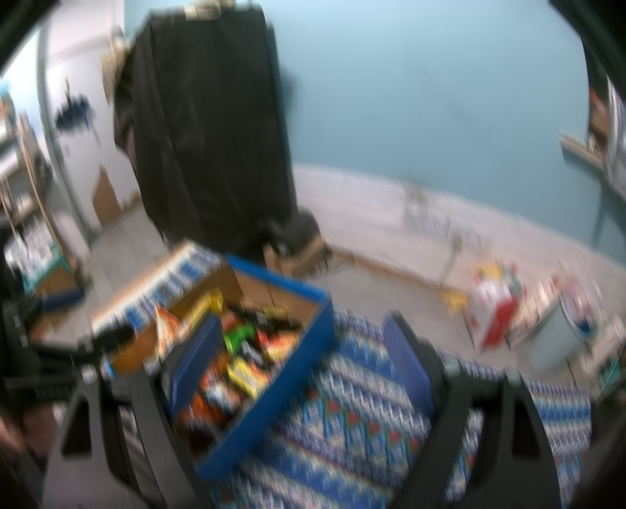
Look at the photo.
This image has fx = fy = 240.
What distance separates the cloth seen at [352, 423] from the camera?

The cloth seen at [352, 423] sits about 0.278m away.

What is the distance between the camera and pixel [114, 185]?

Estimated at 1.819m.

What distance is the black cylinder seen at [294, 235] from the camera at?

0.978m or so.

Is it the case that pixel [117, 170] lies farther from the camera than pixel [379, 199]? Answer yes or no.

yes

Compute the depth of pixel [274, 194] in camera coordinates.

Around 0.982m.

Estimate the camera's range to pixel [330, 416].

It's 0.285m away.

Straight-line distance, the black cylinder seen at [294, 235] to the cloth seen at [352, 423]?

I get 0.776m.

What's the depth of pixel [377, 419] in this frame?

0.279m or so.

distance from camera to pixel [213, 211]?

I'd estimate 0.782m.

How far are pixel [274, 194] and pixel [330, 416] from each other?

About 0.860m apart.

